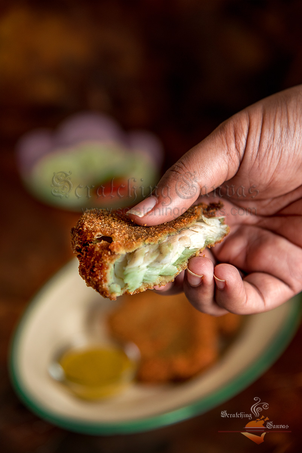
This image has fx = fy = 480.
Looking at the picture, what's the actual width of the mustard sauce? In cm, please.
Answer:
5.7
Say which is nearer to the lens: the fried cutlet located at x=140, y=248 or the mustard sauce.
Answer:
fried cutlet
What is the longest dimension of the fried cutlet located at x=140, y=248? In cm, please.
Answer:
7.9
